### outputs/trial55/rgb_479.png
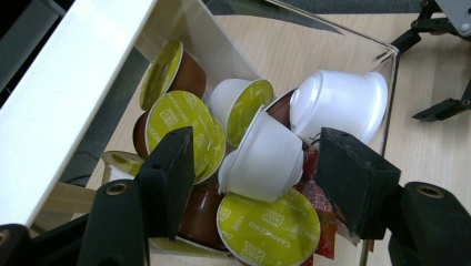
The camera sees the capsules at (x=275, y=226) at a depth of 120 mm.
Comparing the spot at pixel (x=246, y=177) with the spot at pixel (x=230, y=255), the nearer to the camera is the spot at pixel (x=246, y=177).
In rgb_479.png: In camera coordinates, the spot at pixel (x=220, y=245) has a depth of 135 mm.
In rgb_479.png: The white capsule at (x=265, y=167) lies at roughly 116 mm from the camera.
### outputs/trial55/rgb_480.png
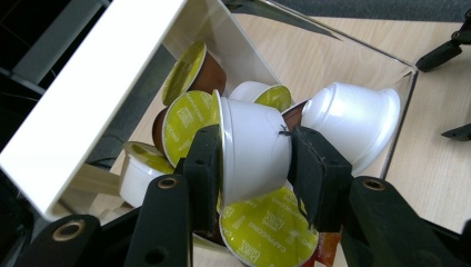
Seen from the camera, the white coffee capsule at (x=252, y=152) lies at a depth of 93 mm.
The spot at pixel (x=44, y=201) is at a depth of 100 mm.
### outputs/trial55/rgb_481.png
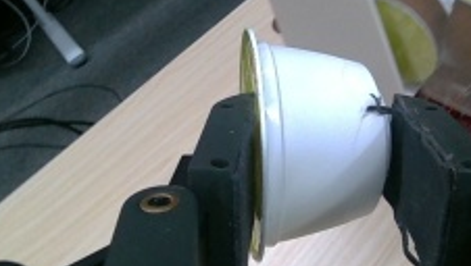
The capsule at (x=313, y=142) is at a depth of 92 mm.
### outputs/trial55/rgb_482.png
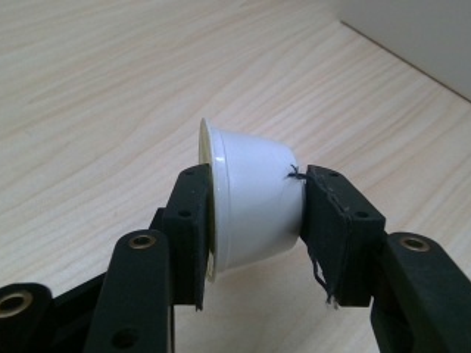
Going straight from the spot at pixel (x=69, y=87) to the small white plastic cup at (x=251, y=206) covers 180 mm.
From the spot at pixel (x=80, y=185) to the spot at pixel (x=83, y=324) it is 122 mm.
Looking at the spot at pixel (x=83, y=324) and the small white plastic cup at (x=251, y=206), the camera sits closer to the spot at pixel (x=83, y=324).
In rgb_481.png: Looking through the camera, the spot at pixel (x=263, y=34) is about 518 mm away.
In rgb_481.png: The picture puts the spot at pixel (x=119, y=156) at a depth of 473 mm.
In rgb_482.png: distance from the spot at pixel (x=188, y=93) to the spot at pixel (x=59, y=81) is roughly 90 mm
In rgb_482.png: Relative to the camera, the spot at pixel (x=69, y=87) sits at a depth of 211 mm.
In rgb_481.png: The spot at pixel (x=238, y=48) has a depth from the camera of 514 mm.
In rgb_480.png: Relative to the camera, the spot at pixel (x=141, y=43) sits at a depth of 122 mm.
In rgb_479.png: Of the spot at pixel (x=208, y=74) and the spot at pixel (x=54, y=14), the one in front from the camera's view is the spot at pixel (x=208, y=74).
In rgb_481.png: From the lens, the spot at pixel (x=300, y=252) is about 345 mm away.
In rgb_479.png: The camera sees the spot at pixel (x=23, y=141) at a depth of 103 mm.
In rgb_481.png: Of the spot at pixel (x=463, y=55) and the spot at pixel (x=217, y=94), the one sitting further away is the spot at pixel (x=217, y=94).
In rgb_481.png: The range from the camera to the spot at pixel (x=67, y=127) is 1562 mm.
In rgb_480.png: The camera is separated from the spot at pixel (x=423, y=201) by 255 mm.
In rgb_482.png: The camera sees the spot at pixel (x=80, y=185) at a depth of 171 mm.
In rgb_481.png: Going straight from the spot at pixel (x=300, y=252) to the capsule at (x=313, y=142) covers 270 mm.
